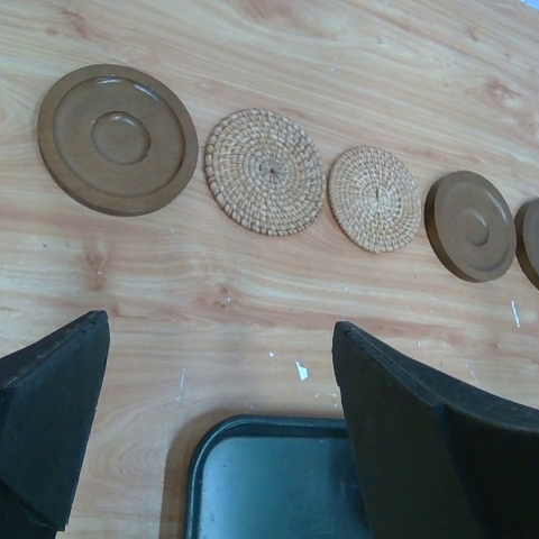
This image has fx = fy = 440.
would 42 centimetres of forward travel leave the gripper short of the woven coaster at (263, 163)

No.

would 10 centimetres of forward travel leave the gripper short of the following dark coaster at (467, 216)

Yes.

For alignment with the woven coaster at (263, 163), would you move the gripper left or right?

right

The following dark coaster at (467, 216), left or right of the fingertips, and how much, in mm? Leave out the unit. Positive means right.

232

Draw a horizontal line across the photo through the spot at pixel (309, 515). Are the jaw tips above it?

Yes.

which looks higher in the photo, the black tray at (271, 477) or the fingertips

The fingertips.

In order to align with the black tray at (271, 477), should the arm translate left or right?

right

